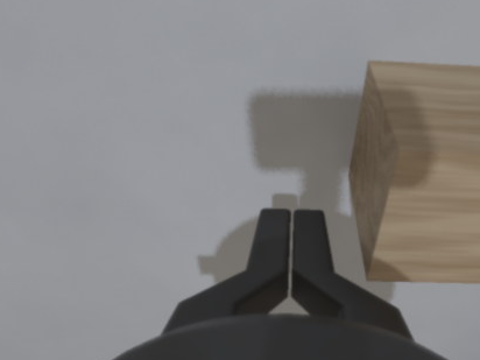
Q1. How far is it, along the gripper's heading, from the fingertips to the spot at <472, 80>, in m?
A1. 0.02

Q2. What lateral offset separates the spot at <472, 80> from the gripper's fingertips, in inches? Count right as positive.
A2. +2

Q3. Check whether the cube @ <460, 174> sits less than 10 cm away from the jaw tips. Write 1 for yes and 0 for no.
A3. 1

